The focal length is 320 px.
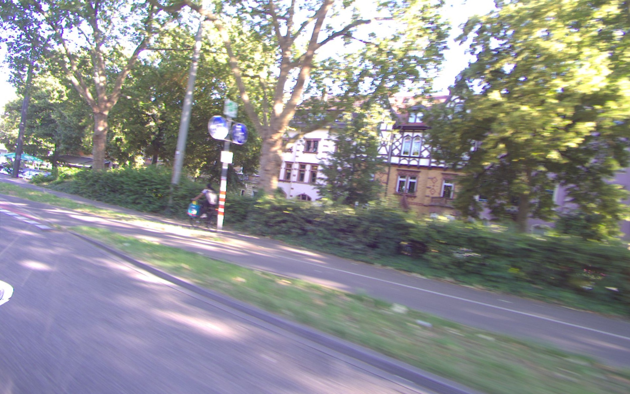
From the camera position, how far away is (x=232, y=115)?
367 inches

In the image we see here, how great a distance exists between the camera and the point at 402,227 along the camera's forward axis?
8766 millimetres

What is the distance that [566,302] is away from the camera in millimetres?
6781

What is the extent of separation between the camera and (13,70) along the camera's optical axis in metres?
21.5

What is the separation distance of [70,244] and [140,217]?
592 centimetres

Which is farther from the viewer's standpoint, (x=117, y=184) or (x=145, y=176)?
(x=117, y=184)

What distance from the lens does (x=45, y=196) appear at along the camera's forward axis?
592 inches

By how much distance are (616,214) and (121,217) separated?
73.2 ft

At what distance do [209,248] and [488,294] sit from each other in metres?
6.45

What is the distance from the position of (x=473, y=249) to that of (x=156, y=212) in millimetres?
13242

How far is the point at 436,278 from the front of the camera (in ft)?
26.2

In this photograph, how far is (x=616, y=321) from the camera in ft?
19.7

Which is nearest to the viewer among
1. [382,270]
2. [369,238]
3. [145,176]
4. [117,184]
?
[382,270]

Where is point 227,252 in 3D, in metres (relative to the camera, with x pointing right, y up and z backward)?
(-2.16, -1.08, -7.83)

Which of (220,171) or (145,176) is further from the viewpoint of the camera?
(220,171)

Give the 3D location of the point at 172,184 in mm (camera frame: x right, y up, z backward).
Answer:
(-6345, 916, -14229)

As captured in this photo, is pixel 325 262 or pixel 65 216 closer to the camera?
pixel 325 262

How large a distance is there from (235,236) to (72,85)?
825 inches

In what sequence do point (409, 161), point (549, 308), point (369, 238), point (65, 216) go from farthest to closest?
point (409, 161), point (65, 216), point (369, 238), point (549, 308)

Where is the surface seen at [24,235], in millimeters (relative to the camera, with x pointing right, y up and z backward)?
(-6337, -627, -7016)

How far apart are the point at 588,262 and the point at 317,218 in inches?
266

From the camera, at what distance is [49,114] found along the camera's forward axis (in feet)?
134

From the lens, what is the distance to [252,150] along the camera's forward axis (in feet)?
97.2
